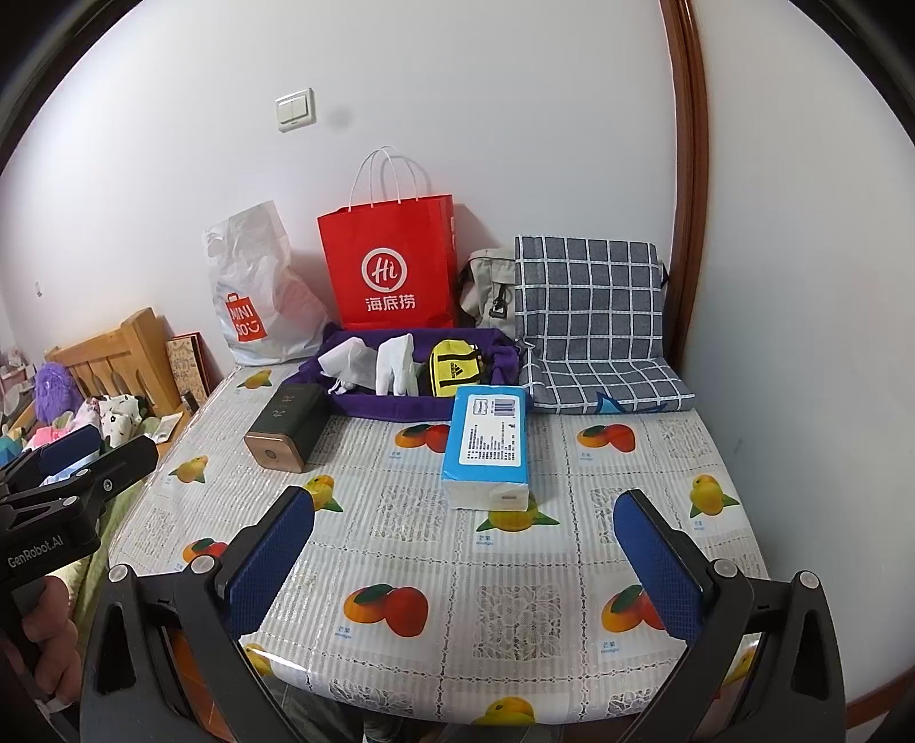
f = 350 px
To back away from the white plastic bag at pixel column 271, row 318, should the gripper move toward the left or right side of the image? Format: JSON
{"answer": "right"}

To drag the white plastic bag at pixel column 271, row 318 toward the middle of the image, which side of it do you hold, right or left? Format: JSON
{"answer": "right"}

